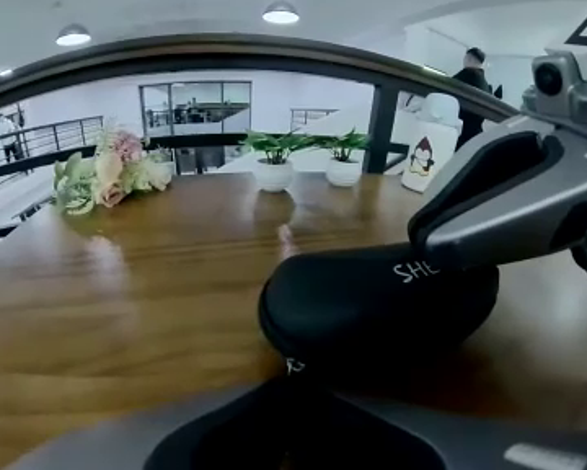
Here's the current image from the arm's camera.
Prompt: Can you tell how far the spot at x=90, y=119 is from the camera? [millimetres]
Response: 3934 millimetres.

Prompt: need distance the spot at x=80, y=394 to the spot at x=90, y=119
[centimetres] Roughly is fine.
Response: 605 centimetres.

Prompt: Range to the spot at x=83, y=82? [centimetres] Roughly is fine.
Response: 40 centimetres.

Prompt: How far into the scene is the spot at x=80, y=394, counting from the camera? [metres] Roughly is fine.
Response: 0.08 metres.

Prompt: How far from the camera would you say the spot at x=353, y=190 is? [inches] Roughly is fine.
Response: 16 inches.

